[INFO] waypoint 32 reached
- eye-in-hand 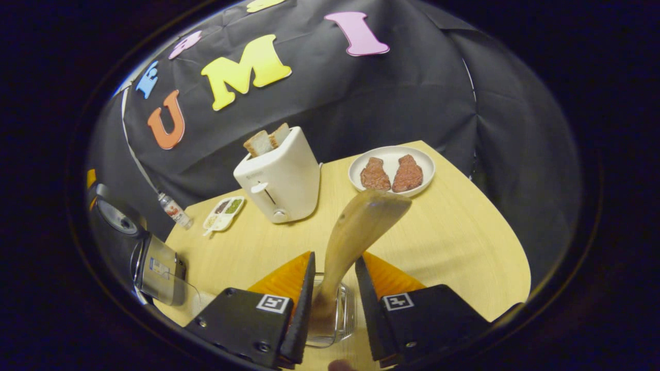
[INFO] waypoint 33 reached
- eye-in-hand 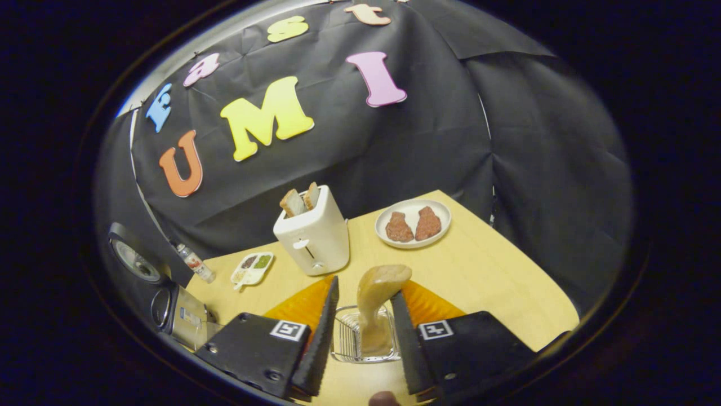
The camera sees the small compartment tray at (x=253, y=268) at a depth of 0.458 meters.
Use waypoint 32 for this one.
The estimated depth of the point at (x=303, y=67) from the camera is 0.416 meters.
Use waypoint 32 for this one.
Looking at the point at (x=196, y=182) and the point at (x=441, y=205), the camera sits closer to the point at (x=441, y=205).
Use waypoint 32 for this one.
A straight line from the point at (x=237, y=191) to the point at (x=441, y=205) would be 0.640 meters long.
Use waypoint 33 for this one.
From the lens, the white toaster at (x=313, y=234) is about 0.341 meters away.
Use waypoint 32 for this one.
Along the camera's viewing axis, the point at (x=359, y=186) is 0.337 meters out.
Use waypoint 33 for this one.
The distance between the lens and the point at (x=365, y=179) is 0.683 meters.
